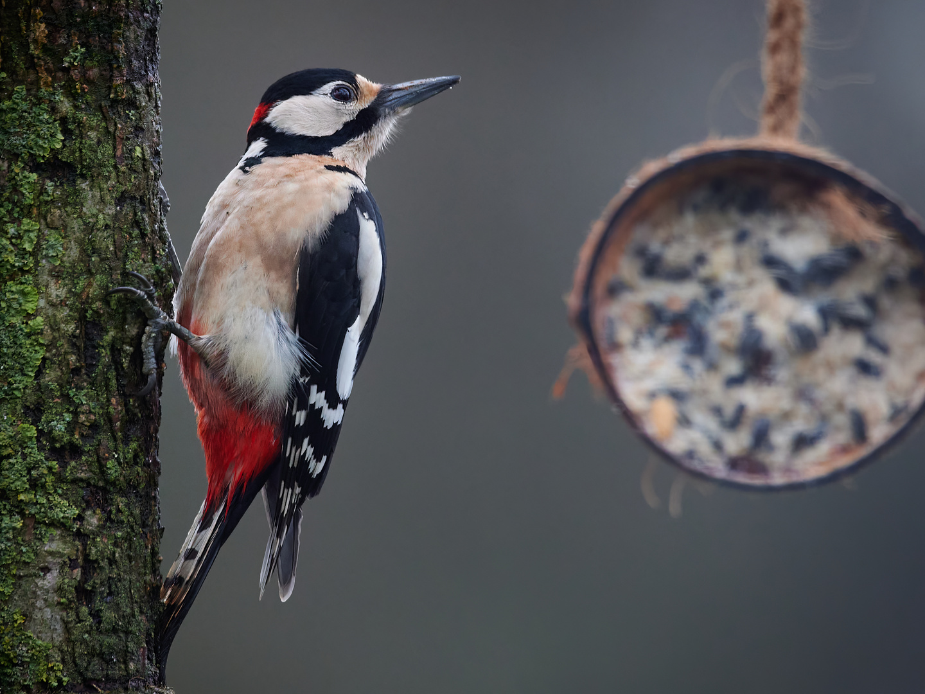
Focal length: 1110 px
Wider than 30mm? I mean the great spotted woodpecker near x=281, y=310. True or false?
true
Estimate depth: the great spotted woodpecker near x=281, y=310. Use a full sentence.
The range from the camera to the great spotted woodpecker near x=281, y=310 is 357mm.
